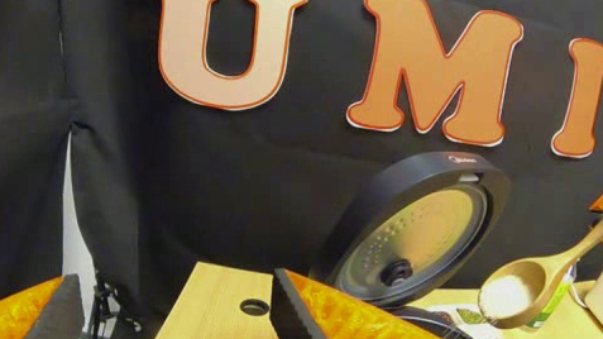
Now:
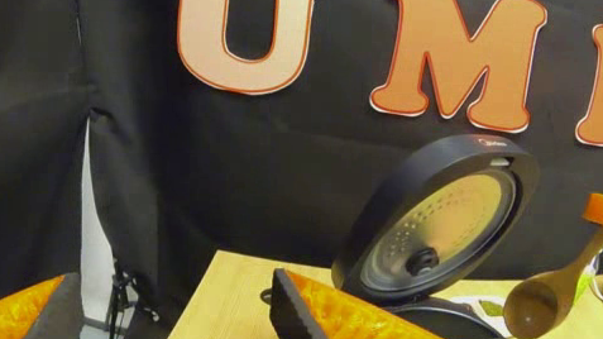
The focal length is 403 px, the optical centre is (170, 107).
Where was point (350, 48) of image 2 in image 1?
[328, 65]
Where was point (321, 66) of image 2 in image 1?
[299, 82]
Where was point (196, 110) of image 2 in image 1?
[176, 125]
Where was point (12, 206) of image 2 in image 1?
out of view
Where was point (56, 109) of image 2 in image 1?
[39, 123]
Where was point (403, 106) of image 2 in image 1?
[379, 122]
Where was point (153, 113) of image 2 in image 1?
[134, 127]
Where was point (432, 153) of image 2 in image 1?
[405, 169]
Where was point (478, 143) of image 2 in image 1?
[449, 160]
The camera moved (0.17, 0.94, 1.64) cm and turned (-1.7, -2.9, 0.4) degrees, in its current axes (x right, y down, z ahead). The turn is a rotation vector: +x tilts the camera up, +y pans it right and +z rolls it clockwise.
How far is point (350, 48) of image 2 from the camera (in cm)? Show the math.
In image 1: (328, 65)
Lens distortion: too large to triangulate
Depth by eye ≈ 75.4 cm
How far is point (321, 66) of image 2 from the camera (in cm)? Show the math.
In image 1: (299, 82)
Lens distortion: too large to triangulate
Depth by eye ≈ 79.1 cm
